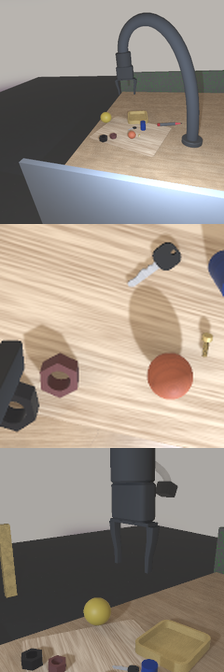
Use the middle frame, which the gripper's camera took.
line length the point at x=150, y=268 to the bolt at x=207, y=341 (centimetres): 8.4
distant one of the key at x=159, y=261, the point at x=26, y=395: point at x=26, y=395
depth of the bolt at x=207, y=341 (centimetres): 35.1
